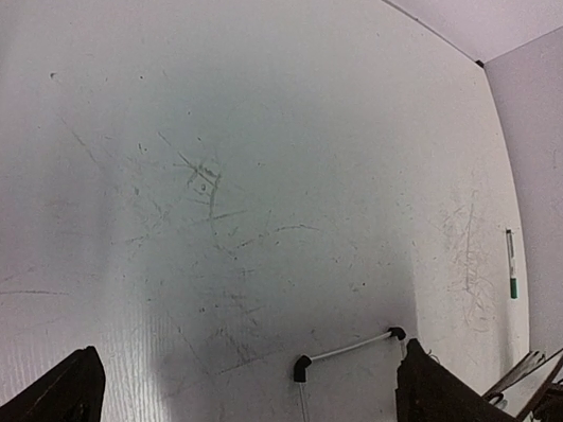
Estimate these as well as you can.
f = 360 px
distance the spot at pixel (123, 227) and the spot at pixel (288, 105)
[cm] 21.1
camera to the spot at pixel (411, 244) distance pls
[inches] 17.5
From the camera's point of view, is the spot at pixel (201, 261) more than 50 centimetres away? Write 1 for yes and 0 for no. 0
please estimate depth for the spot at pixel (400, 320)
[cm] 40.8
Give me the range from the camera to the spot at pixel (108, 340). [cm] 22.9
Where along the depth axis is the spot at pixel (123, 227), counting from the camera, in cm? 25.1
